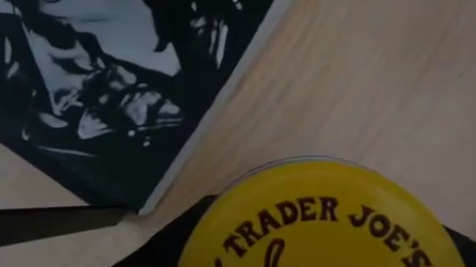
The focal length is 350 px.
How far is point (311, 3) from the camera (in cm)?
17.1
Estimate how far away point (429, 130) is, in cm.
16.5
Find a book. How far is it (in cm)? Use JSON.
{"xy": [92, 50], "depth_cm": 14.9}
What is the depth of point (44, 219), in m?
0.100
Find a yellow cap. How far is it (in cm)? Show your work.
Position in the image: (320, 260)
Opposite edges: (184, 250), (457, 250)
Apparent span = 457 − 184 = 273 px
Actual span ≈ 4.5 cm
Distance = focal length × actual span / apparent span = 350 × 4.5 / 273 = 5.8 cm
